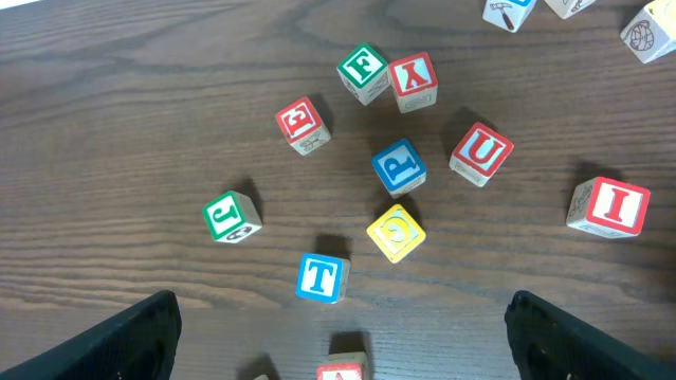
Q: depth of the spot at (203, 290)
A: about 28.8cm
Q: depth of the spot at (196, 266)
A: about 29.4cm
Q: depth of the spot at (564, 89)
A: about 25.6cm
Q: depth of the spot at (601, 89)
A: about 25.0cm
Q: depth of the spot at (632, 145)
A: about 23.8cm
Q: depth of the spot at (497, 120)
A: about 26.2cm
